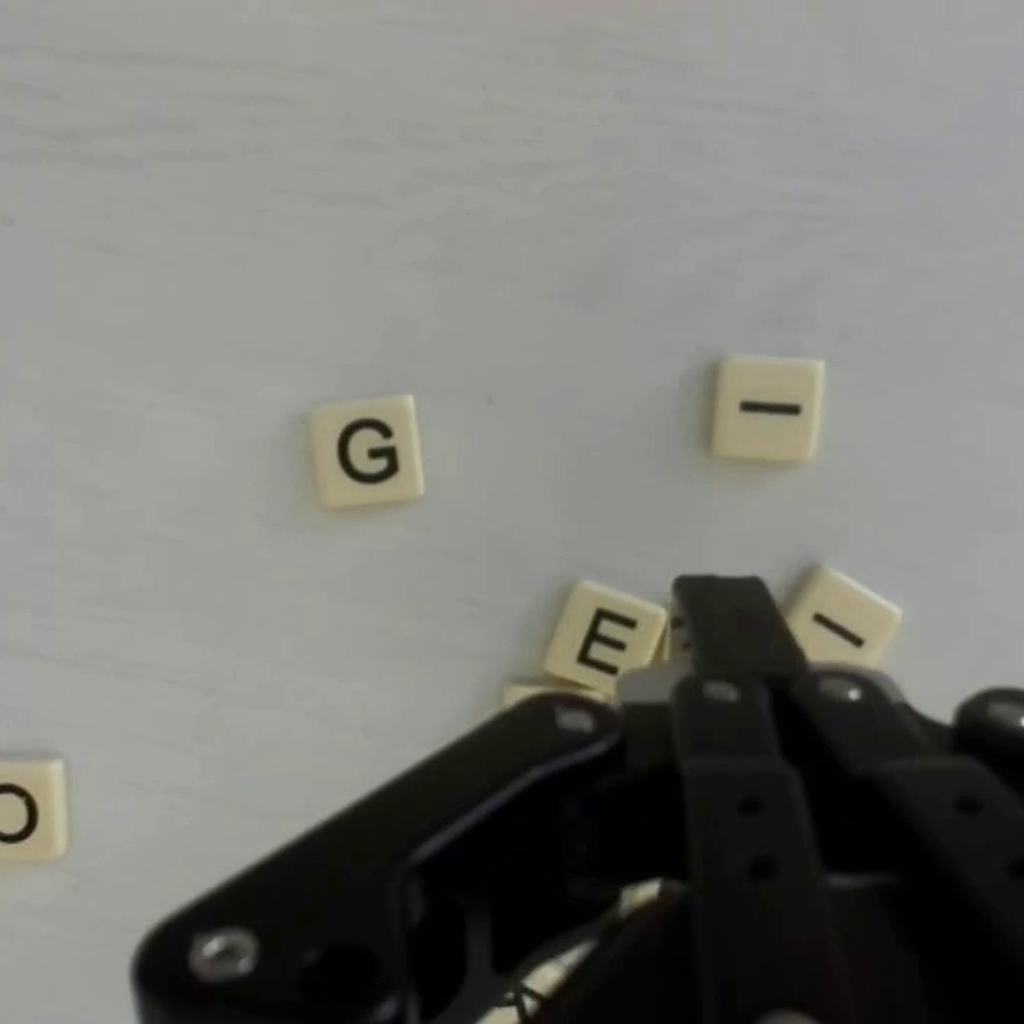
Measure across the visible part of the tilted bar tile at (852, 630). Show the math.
Real size ≈ 2.1 cm
Opposite edges: (787, 598), (889, 648)
Size in pixels = √((889 - 787)² + (648 - 598)²) = 114 px
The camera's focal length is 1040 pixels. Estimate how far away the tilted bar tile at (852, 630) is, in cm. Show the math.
Depth = focal length × real size / size in pixels = 1040 × 2.1 / 114 = 19.2 cm
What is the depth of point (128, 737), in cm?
19.9
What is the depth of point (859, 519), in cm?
19.5
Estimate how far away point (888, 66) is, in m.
0.182
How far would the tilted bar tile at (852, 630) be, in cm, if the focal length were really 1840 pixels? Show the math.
Depth = focal length × real size / size in pixels = 1840 × 2.1 / 114 = 33.9 cm
